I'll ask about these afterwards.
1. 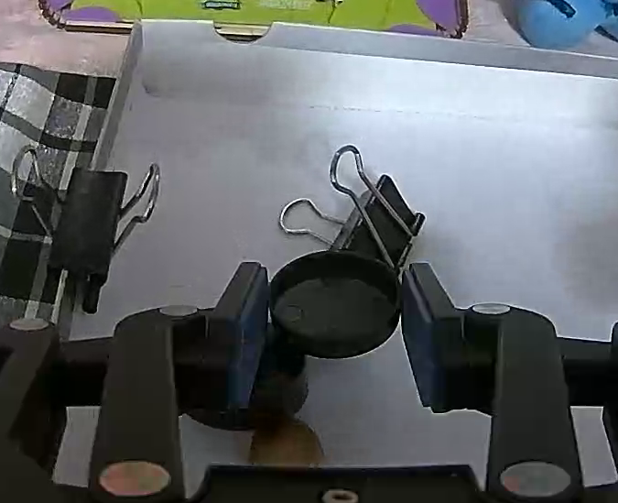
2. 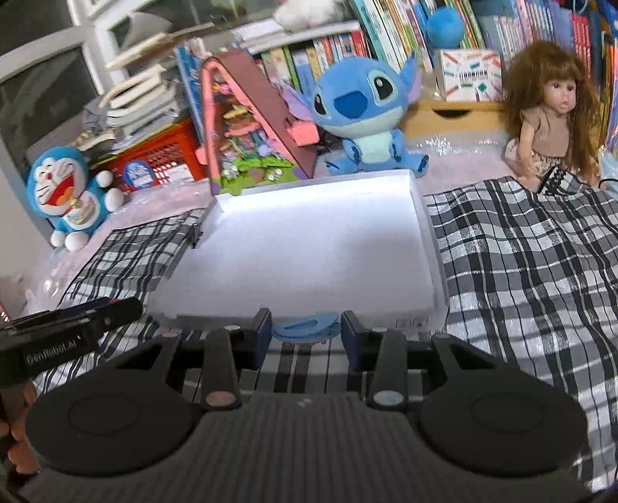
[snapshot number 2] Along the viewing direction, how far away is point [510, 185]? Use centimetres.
32.4
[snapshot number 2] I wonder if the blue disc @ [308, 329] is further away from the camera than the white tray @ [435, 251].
no
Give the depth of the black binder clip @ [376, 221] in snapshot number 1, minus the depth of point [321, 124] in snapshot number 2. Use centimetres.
-20.9
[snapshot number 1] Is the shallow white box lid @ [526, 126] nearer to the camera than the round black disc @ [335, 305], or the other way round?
round black disc
